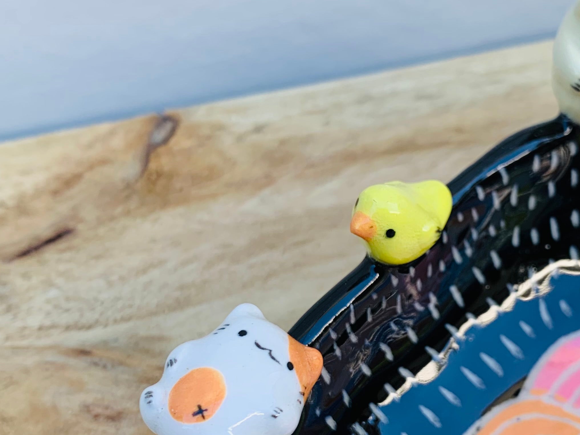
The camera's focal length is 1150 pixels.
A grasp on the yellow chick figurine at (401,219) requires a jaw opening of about 0.011 m.
